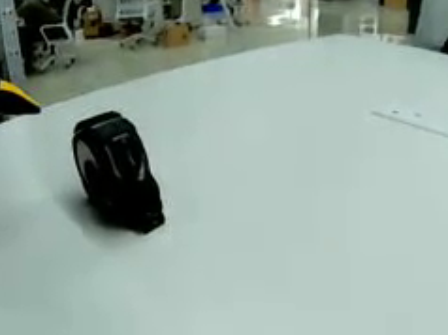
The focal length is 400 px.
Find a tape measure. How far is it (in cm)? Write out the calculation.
Location: (119, 175)
Endpoints: (95, 115), (136, 230)
Apparent size = √((136 - 95)² + (230 - 115)²) = 122 px
Real size ≈ 10.4 cm
Depth = focal length × real size / apparent size = 400 × 10.4 / 122 = 34.1 cm
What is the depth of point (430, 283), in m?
0.252
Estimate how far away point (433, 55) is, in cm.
92.1
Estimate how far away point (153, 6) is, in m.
4.593
